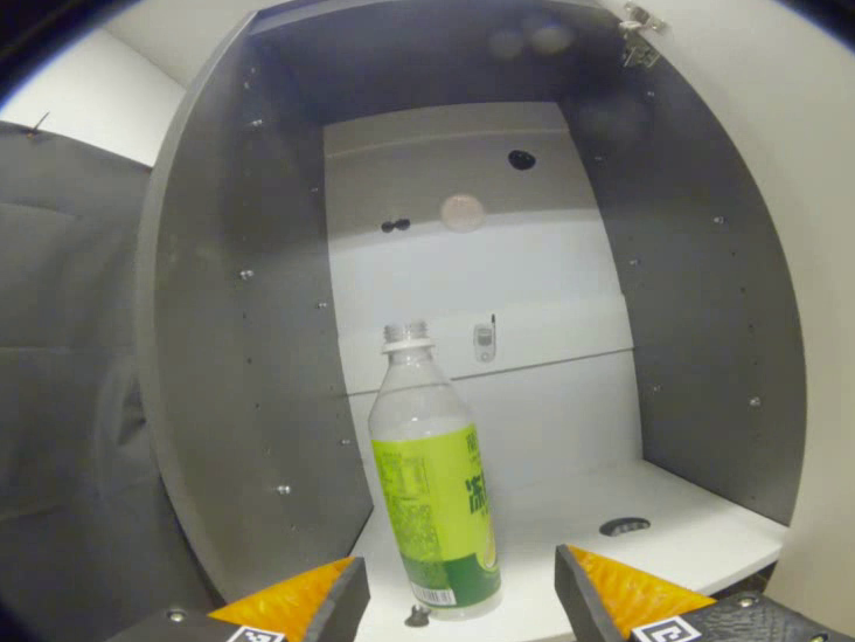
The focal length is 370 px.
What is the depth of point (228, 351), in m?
0.21
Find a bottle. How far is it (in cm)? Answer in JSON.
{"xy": [425, 439], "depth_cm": 19.0}
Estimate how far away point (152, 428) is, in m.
0.13
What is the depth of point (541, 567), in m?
0.26
